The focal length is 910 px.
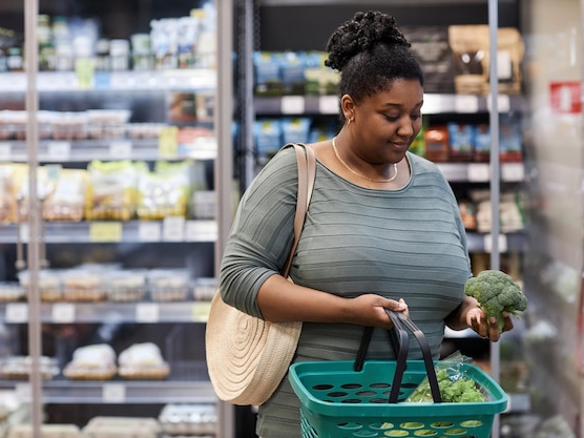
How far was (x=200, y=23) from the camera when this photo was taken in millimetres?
3912

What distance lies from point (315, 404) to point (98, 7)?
3.04m

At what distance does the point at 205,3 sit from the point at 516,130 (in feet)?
4.89

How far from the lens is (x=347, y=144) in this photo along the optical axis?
192cm

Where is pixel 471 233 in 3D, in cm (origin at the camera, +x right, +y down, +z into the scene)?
(77, 6, 393)

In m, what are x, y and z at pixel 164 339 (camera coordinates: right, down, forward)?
(-0.58, 0.55, 4.14)

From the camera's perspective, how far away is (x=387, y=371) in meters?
1.76

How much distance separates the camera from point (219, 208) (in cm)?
363

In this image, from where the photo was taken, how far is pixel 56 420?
4113 mm

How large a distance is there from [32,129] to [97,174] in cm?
40

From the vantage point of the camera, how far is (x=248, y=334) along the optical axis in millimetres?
1956

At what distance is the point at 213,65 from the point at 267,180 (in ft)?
6.68

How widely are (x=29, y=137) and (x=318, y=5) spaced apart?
1.48 metres

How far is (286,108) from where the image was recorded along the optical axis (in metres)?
3.86

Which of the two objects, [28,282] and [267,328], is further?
[28,282]

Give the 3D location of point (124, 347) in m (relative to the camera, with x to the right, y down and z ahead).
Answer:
(-0.76, 0.58, 4.11)

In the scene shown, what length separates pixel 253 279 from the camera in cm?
180

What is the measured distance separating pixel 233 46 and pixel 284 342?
2105mm

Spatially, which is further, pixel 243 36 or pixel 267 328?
pixel 243 36

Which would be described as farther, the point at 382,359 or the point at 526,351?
the point at 526,351

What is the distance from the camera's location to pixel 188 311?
148 inches
